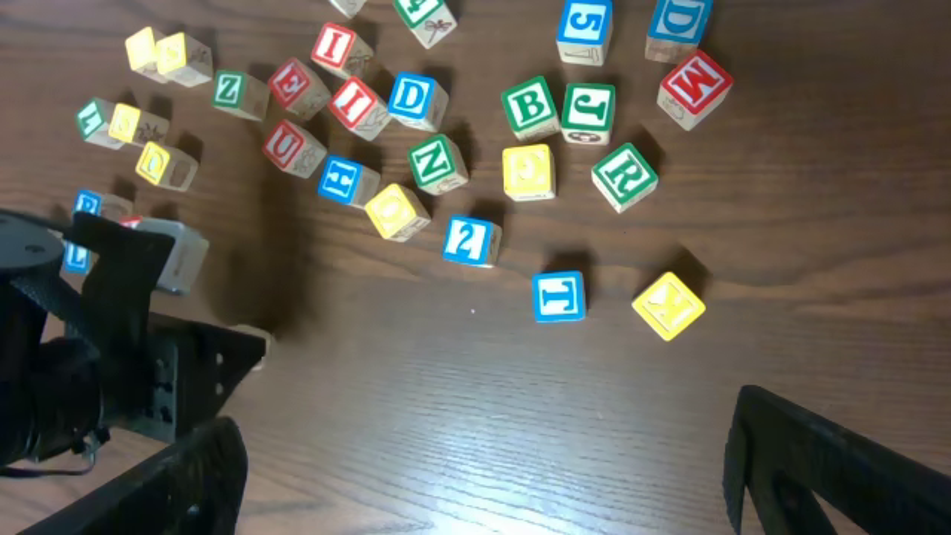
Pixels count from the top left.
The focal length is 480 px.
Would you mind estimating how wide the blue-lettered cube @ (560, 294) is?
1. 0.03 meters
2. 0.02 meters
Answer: 1.
